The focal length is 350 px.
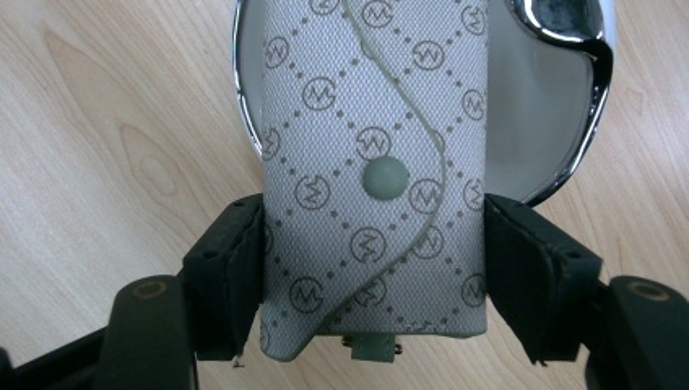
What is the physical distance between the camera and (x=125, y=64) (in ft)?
0.609

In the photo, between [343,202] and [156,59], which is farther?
[156,59]

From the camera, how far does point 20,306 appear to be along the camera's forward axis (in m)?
0.188

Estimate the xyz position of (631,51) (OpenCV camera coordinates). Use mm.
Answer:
(191, -96, 234)

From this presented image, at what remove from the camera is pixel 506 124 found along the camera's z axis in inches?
6.09

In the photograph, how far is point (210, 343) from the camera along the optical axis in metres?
0.070

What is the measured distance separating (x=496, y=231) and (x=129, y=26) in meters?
0.204

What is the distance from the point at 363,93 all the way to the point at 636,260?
274 millimetres

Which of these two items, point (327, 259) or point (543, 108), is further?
point (543, 108)

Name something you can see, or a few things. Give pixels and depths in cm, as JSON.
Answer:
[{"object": "grey monogram pouch", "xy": [374, 163], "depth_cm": 8.4}]

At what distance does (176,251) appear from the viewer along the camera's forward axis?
198mm

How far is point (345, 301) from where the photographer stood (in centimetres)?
8.5

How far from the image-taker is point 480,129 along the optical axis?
0.288 ft

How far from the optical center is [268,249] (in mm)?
87

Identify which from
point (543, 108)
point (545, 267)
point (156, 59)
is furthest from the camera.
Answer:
point (156, 59)

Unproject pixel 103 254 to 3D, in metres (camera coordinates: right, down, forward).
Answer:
(-0.132, 0.033, 0.192)

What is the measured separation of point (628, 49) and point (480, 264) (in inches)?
9.47
